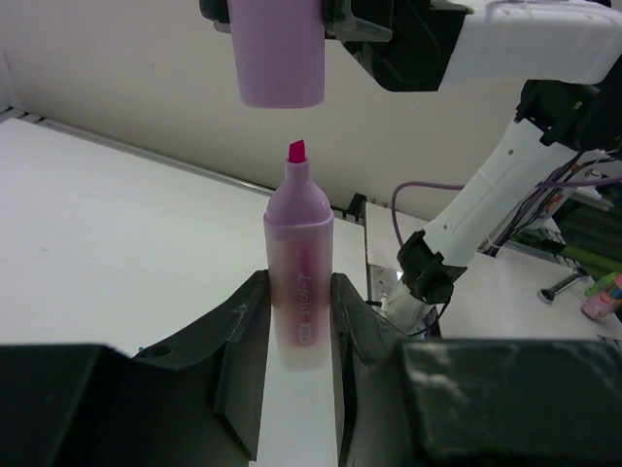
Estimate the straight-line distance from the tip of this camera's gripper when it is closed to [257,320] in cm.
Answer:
4.1

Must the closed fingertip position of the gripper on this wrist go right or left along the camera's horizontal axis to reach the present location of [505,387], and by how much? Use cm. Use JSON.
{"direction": "right", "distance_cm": 2.2}

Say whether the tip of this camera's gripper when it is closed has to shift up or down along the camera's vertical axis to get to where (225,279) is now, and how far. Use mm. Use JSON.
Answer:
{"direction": "down", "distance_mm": 46}

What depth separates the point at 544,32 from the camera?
0.293m

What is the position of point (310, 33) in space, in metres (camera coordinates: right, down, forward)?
(-0.001, -0.050, 0.091)

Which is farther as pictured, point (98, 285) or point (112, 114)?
point (112, 114)

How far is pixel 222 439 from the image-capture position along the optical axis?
0.071 m

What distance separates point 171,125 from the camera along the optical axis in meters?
0.746

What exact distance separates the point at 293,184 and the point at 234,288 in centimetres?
46.9

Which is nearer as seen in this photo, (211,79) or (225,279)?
(225,279)

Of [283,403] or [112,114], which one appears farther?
[112,114]

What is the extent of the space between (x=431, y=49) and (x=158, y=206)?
1.713 ft

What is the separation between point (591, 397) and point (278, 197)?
10.4cm

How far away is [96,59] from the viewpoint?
669mm

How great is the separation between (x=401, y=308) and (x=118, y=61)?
649 millimetres

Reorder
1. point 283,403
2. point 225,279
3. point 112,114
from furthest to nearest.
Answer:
point 112,114 > point 225,279 > point 283,403

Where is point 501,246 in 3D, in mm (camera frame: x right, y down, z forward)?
(458, 20, 919)

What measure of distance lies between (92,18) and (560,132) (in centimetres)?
71.5

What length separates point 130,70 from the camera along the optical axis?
0.680m

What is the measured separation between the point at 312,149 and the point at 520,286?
0.535m

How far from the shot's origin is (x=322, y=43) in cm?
9.6

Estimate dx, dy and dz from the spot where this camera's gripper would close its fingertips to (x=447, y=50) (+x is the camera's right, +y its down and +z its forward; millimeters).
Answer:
(101, -150, 118)

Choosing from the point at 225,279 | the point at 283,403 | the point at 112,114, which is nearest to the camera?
the point at 283,403

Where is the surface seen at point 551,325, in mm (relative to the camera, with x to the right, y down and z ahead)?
(475, 173, 750)

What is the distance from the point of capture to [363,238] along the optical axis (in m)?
0.766

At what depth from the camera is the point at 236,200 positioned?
722 mm

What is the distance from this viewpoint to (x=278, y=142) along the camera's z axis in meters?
0.763
